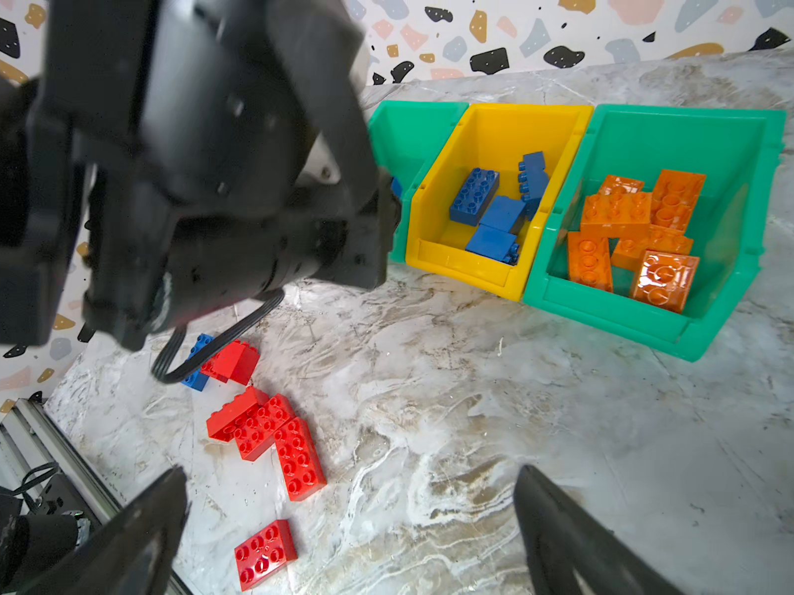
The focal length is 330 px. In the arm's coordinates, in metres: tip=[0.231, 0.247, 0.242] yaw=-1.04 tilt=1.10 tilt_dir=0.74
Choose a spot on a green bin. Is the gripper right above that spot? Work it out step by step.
Green bin: pixel (637, 141)
Spot straight below the gripper: (456, 519)
Error right in the image ≈ 0.212 m
Error up in the image ≈ 0.271 m
Image right, in the arm's axes = (cos(yaw), sin(yaw)) = (cos(-1.04), sin(-1.04)) = (0.506, -0.862)
Image up, in the arm's axes = (-sin(yaw), cos(yaw)) = (0.862, 0.506)
Move = error right × image right + error up × image up = 0.212 × (0.506, -0.862) + 0.271 × (0.862, 0.506) = (0.341, -0.046) m
Goal = tip + move = (0.231, 0.247) + (0.341, -0.046) = (0.572, 0.201) m
Distance to move = √(0.341² + (-0.046)²) = 0.344 m
Lined up (within 0.02 m)? 0.344 ≥ 0.02, so no
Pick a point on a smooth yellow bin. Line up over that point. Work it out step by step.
Smooth yellow bin: pixel (498, 133)
Spot straight below the gripper: (456, 519)
Error right in the image ≈ 0.109 m
Error up in the image ≈ 0.340 m
Image right, in the arm's axes = (cos(yaw), sin(yaw)) = (cos(-1.04), sin(-1.04)) = (0.506, -0.862)
Image up, in the arm's axes = (-sin(yaw), cos(yaw)) = (0.862, 0.506)
Move = error right × image right + error up × image up = 0.109 × (0.506, -0.862) + 0.340 × (0.862, 0.506) = (0.348, 0.078) m
Goal = tip + move = (0.231, 0.247) + (0.348, 0.078) = (0.579, 0.325) m
Distance to move = √(0.348² + 0.078²) = 0.357 m
Lined up before moving (within 0.02 m)? 0.357 ≥ 0.02, so no
